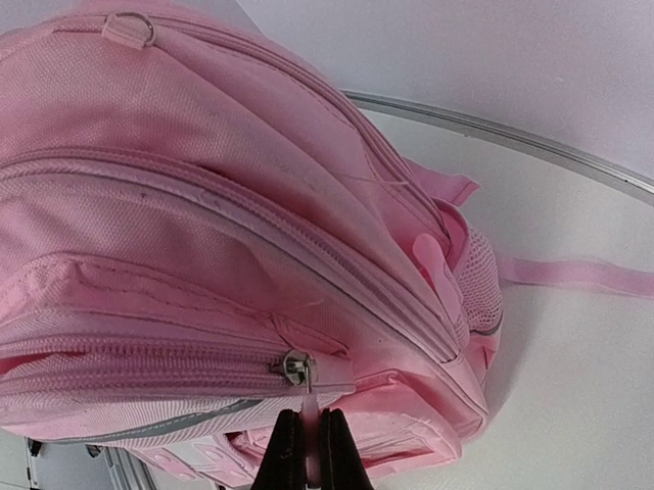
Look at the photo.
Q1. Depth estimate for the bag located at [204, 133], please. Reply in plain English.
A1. Looking through the camera, the bag located at [204, 133] is about 8.8 cm away.

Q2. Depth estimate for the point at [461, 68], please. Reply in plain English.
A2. Looking through the camera, the point at [461, 68] is about 40.5 cm away.

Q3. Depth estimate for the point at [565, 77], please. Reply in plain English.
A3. Looking through the camera, the point at [565, 77] is about 28.7 cm away.

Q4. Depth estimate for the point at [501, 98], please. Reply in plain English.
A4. Looking through the camera, the point at [501, 98] is about 39.7 cm away.

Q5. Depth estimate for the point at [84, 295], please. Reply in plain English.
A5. Looking through the camera, the point at [84, 295] is about 8.3 cm away.

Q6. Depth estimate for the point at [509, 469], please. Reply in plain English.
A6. Looking through the camera, the point at [509, 469] is about 23.9 cm away.

